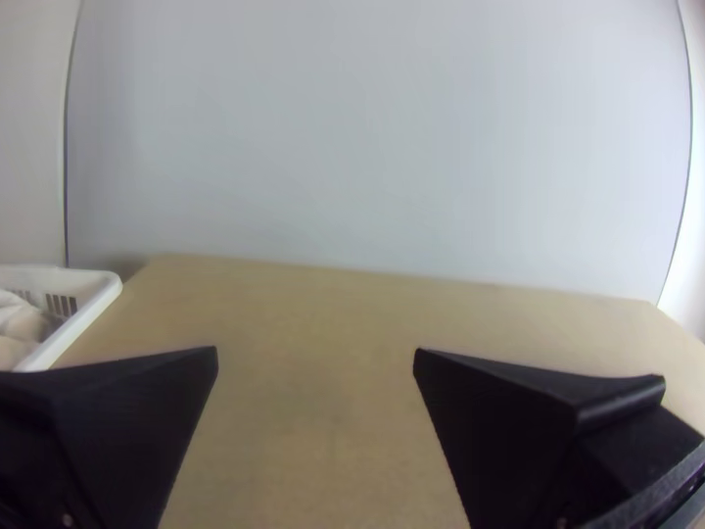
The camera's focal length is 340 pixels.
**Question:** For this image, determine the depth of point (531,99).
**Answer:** around 60.3 cm

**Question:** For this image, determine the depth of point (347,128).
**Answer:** around 60.3 cm

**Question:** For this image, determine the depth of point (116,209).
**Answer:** around 61.3 cm

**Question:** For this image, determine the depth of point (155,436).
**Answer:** around 6.1 cm

